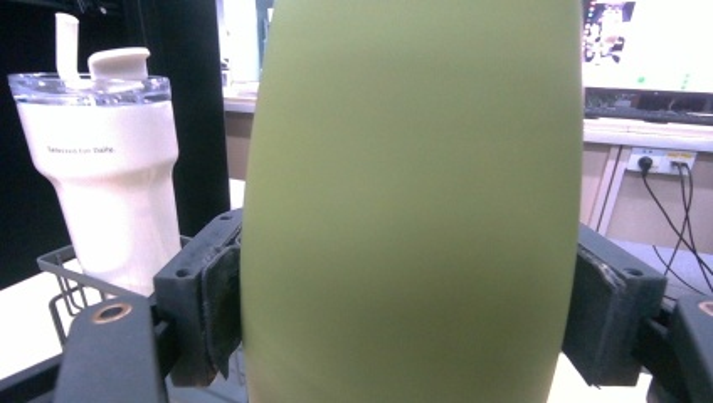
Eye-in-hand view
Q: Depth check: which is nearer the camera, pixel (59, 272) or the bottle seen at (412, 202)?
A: bottle seen at (412, 202)
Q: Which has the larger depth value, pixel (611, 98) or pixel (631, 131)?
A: pixel (611, 98)
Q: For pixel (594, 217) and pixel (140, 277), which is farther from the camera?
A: pixel (594, 217)
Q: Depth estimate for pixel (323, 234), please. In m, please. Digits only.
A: 0.056
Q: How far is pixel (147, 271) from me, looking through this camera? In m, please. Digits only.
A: 0.310
